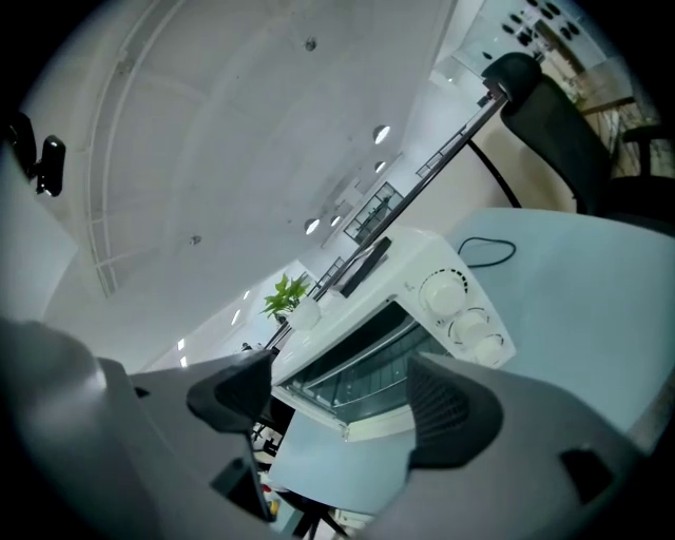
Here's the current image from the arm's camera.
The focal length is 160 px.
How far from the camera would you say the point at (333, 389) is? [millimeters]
Estimated at 368 mm.
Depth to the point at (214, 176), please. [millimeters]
Estimated at 2002 mm.
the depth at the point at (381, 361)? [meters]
0.415 m from the camera.
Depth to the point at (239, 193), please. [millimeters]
I'd say 2689 mm.
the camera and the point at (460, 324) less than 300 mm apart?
yes
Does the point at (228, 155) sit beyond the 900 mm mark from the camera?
yes
